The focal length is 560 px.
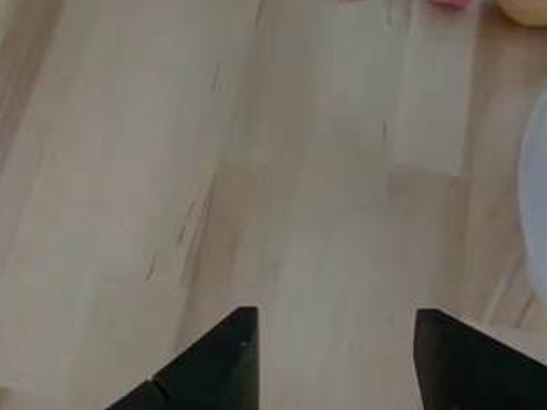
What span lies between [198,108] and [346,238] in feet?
0.369

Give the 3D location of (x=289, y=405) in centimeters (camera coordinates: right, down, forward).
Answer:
(0.8, 9.8, 27.0)

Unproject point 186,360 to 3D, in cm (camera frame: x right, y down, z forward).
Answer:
(-1.3, 2.3, 8.0)

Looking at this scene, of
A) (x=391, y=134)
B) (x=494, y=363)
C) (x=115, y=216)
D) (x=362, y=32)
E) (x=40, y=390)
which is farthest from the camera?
(x=362, y=32)

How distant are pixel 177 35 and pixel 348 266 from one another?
17.1 centimetres

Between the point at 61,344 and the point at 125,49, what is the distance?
173 mm

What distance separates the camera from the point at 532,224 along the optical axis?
1.015 feet

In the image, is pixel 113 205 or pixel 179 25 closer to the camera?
pixel 113 205

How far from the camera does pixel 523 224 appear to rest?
308 millimetres

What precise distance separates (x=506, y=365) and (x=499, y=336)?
233 millimetres

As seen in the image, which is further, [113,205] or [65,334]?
[113,205]

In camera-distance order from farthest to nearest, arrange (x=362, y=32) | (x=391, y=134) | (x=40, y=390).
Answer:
1. (x=362, y=32)
2. (x=391, y=134)
3. (x=40, y=390)

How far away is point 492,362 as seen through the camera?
0.257ft

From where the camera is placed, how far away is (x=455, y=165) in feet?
1.060

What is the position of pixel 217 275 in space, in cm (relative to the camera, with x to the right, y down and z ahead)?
(-2.9, 3.7, 29.2)

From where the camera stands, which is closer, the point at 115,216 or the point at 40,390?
the point at 40,390

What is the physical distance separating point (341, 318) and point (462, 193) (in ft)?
0.334

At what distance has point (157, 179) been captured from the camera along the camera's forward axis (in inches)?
12.18

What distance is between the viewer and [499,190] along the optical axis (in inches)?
12.57

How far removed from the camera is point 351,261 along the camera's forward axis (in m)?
0.299

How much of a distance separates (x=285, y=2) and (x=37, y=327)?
23.8 cm

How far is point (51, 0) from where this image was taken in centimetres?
34.8

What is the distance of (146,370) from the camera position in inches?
10.72
